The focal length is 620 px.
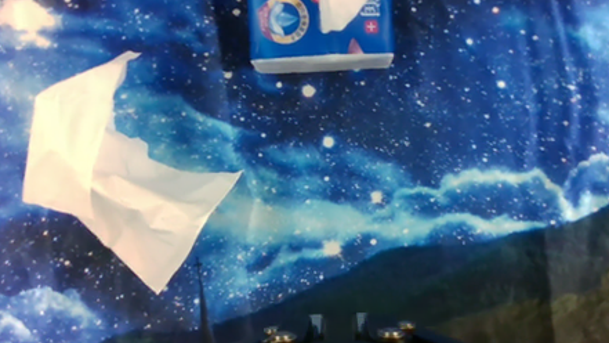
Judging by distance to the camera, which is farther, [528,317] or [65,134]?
[528,317]

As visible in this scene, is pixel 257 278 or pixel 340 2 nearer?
pixel 340 2

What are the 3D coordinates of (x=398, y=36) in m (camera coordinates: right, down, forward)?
(0.067, -0.096, 0.440)

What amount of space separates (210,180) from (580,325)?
28.2 centimetres

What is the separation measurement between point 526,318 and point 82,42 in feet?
1.212

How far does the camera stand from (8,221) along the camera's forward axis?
0.448 meters

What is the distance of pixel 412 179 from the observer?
1.446ft

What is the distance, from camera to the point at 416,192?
0.441 meters

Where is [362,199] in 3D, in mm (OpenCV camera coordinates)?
(41, 20, 442)

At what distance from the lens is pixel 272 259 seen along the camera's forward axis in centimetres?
44.4

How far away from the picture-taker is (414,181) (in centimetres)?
44.1

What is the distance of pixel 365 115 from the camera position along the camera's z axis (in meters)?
0.441

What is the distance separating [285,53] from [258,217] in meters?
0.119

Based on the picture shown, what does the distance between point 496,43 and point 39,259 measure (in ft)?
1.168

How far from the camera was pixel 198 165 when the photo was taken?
0.444 m

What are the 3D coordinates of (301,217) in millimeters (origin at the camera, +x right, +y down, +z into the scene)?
(-2, 33, 443)

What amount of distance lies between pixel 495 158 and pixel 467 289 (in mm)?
96

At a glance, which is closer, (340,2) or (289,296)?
(340,2)

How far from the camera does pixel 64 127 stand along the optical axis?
0.397m

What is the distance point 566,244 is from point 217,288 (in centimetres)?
25.1

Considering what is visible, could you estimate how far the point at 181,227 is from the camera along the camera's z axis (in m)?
0.393
